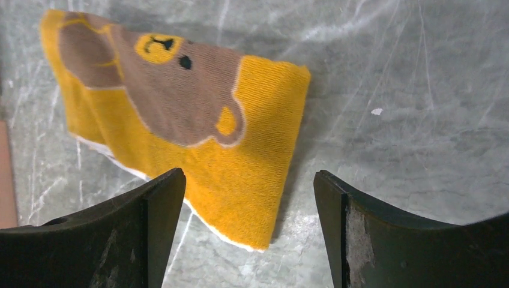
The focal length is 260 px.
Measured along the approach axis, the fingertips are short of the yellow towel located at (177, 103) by 6.9 cm.
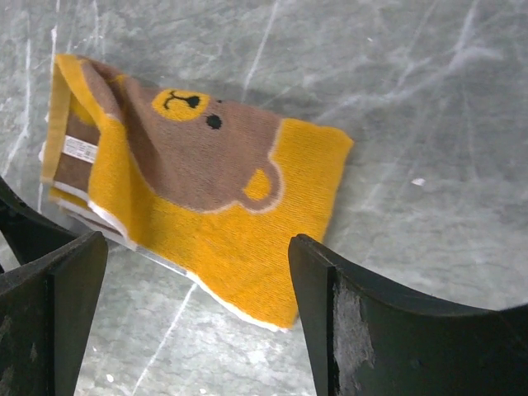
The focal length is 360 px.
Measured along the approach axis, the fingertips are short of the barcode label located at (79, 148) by 15.0 cm.
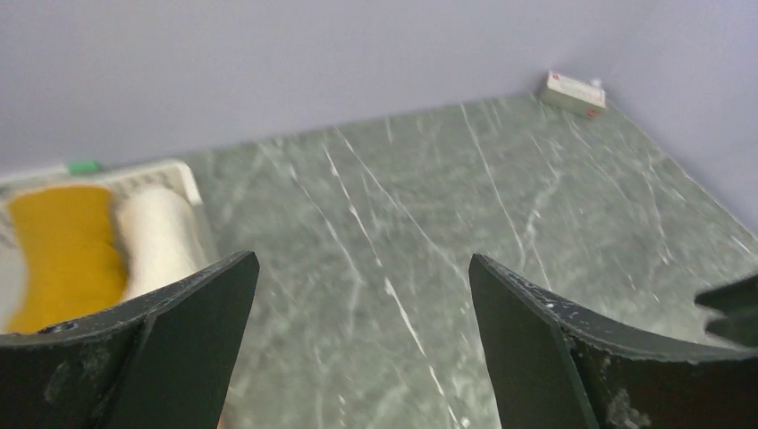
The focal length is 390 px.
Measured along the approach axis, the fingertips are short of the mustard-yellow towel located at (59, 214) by 14.0 cm.
